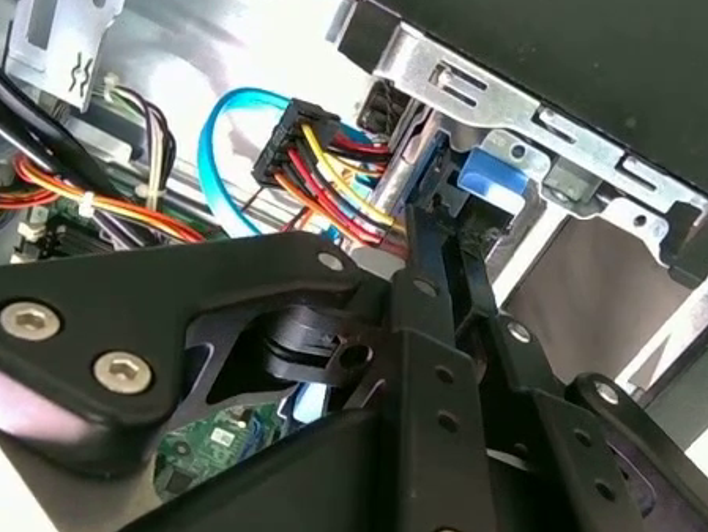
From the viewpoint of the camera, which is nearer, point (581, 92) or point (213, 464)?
point (581, 92)

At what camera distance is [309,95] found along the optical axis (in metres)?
0.307

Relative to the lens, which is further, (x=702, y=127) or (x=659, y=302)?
(x=659, y=302)

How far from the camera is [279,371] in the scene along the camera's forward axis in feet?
0.368

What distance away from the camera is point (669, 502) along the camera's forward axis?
9.3 centimetres

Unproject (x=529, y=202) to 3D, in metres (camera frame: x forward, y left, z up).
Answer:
(0.160, -0.045, 0.016)

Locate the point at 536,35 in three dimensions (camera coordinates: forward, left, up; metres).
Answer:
(0.123, -0.036, 0.046)

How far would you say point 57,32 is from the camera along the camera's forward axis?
0.814 feet

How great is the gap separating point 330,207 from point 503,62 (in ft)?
0.196

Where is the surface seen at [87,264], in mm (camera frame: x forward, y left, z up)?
(85, 35, 0)

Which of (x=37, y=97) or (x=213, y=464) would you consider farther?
(x=213, y=464)

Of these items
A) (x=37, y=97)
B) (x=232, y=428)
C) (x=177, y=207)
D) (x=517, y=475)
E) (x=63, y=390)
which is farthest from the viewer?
(x=232, y=428)

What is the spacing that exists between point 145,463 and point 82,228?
29.2 cm

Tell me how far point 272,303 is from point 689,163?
94 millimetres

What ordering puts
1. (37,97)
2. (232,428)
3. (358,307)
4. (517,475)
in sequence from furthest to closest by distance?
1. (232,428)
2. (37,97)
3. (358,307)
4. (517,475)

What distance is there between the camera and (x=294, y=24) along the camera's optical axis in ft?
0.437

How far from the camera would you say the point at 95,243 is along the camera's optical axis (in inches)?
13.11

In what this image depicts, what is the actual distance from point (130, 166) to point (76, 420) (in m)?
0.279

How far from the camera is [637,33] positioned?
0.396ft

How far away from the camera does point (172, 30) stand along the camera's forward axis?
0.302 m

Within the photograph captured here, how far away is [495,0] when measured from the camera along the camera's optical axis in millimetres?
121

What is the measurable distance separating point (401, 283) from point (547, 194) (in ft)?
0.178

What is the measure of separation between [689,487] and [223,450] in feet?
1.134
